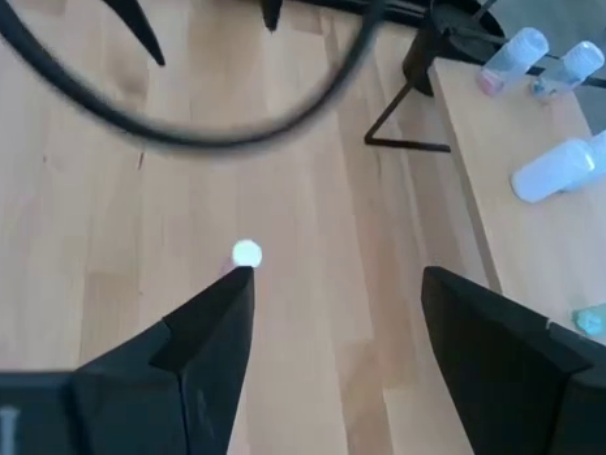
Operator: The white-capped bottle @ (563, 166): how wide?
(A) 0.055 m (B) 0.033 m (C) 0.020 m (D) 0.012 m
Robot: B
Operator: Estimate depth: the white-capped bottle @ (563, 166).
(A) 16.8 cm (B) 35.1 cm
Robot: B
